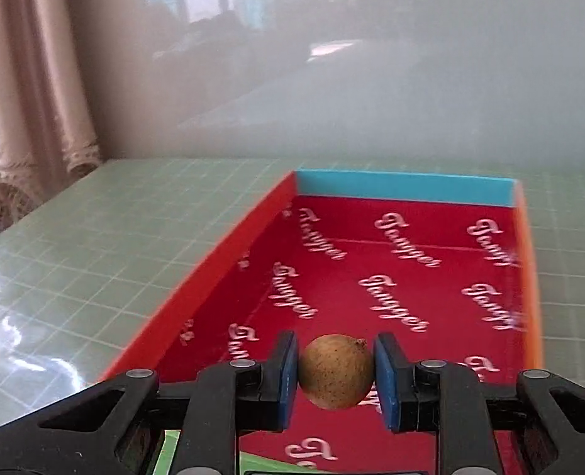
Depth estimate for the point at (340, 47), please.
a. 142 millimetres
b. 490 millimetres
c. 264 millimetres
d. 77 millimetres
b
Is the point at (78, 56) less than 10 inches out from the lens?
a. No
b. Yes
a
